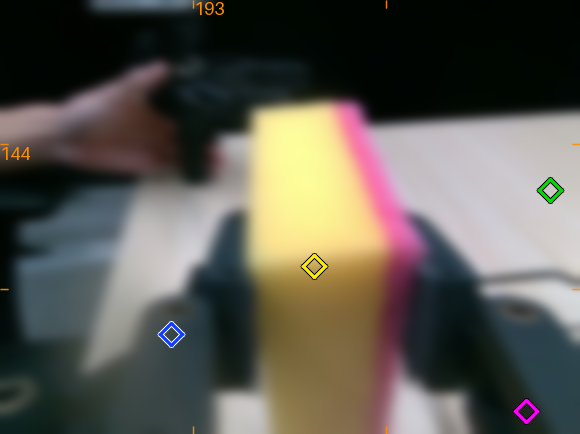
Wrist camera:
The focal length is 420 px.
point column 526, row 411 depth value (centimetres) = 5
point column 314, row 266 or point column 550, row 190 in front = point column 314, row 266
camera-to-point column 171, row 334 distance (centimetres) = 6
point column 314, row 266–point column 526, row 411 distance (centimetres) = 3
